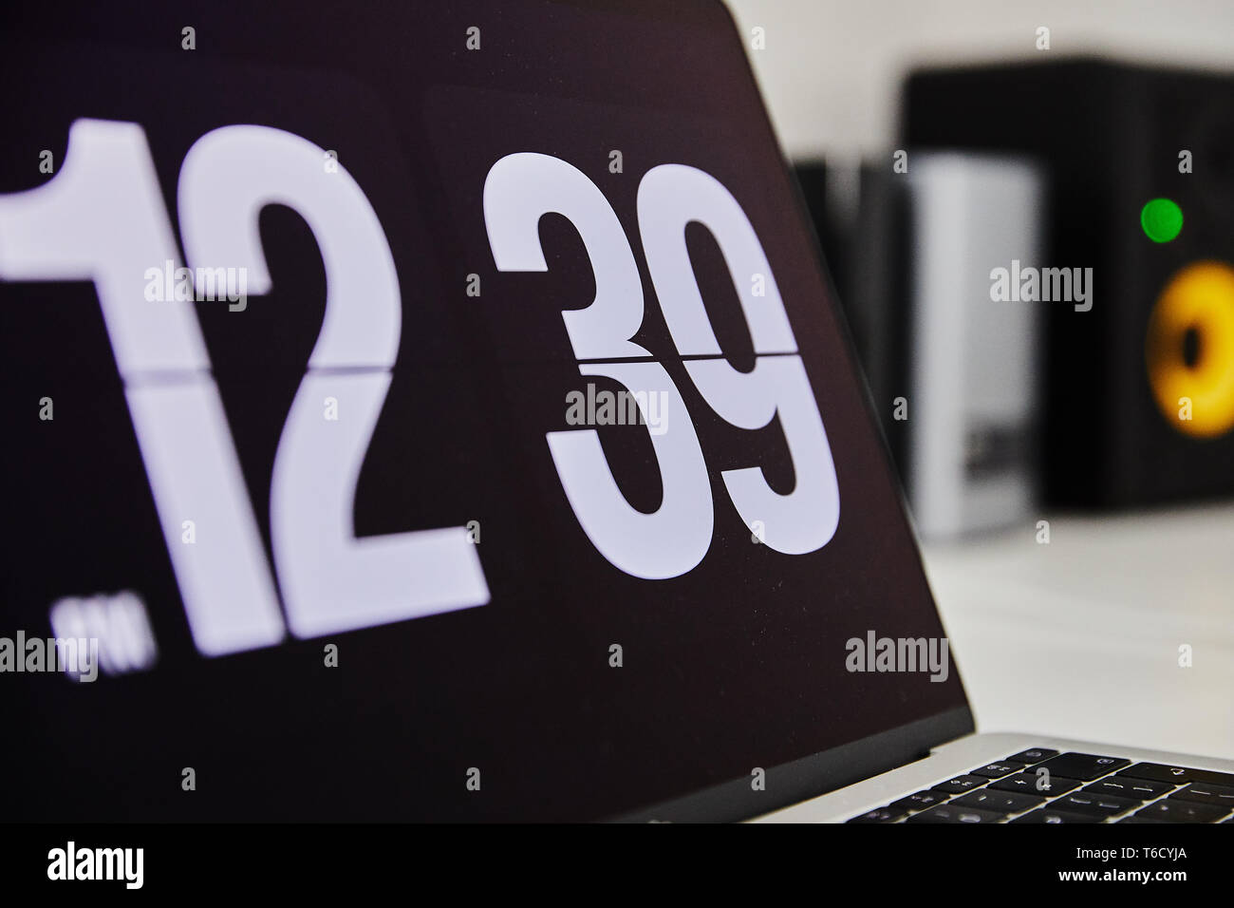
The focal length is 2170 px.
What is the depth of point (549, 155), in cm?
41.3
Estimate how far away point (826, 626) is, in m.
0.420
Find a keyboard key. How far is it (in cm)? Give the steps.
Location: (955, 814)
Endpoints: (905, 821), (1004, 814)
Apparent span = √((1004 - 905)² + (821 - 814)²) = 99 px
Actual span ≈ 1.7 cm
Depth = focal length · actual span / apparent span = 2170 · 1.7 / 99 = 37.3 cm
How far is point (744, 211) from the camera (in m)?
0.453
